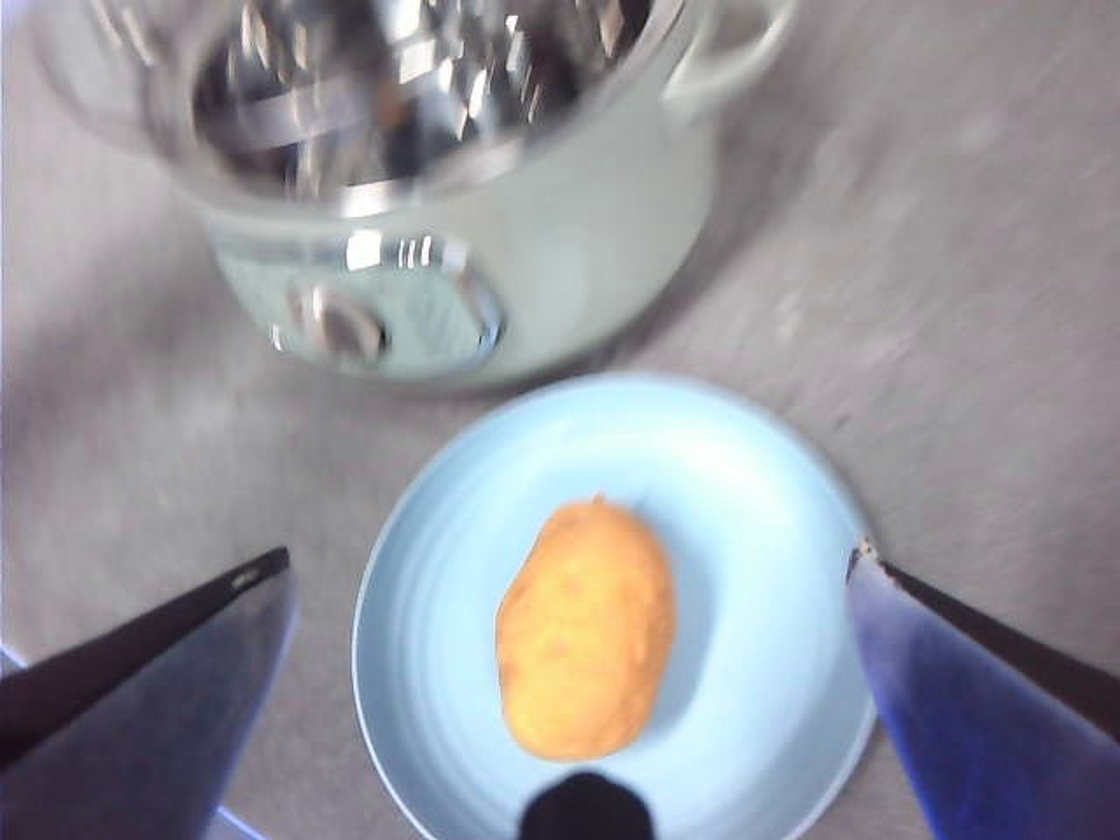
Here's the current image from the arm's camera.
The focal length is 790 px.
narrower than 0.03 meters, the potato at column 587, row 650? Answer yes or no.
No.
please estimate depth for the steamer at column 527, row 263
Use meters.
Approx. 0.311 meters.
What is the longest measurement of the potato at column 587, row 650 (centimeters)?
Approx. 9.2 centimeters.
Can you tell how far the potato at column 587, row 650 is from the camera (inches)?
Approx. 10.5 inches.
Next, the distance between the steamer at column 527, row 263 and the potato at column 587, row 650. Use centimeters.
Approx. 14.8 centimeters.
